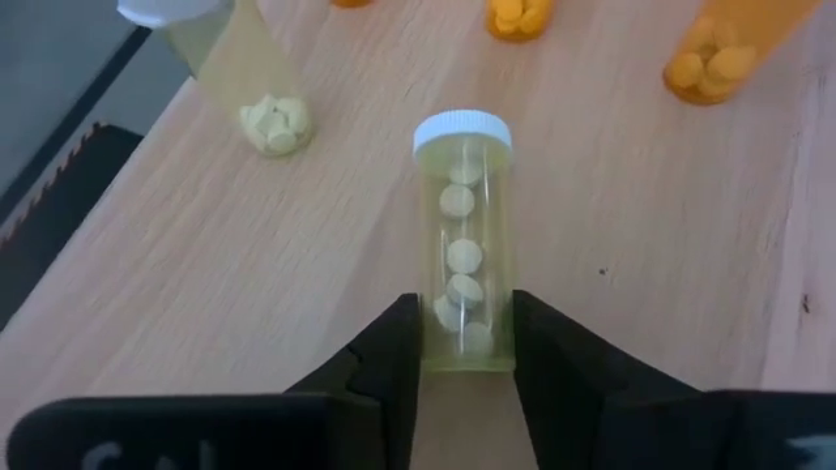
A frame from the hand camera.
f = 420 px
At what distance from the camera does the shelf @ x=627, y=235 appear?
Approximately 4.6 inches.
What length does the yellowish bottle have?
close to 2.5 inches
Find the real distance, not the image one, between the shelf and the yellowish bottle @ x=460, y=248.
Close to 1.8 inches.
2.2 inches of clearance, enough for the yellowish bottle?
Yes.
